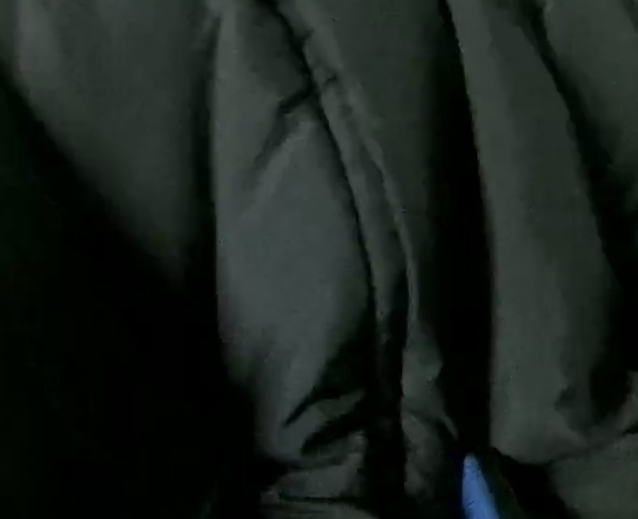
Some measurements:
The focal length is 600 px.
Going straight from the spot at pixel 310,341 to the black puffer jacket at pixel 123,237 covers 40 millimeters.
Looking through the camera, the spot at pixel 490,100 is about 109 millimeters away.
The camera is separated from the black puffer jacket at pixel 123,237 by 108 millimeters.
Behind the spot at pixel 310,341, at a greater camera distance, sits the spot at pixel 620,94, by 27 millimeters.
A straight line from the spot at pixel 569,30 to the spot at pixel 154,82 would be 98 millimeters long.
